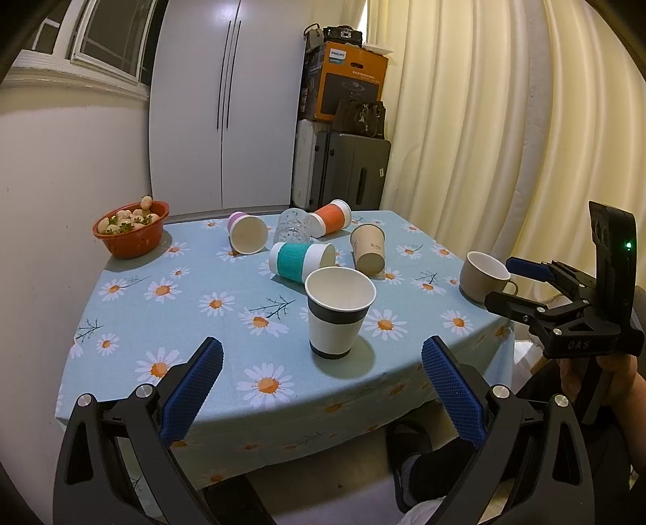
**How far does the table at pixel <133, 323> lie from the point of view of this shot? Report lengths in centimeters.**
Its depth is about 27.4 cm.

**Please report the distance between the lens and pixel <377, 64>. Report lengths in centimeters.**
Roughly 115.2 cm.

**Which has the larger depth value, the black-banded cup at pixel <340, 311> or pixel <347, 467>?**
The more distant is pixel <347, 467>.

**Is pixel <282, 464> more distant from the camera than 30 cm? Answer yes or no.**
yes

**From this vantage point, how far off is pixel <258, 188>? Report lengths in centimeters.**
It's 167.7 cm away.

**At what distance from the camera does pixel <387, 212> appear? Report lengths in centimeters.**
I'd say 78.0 cm.

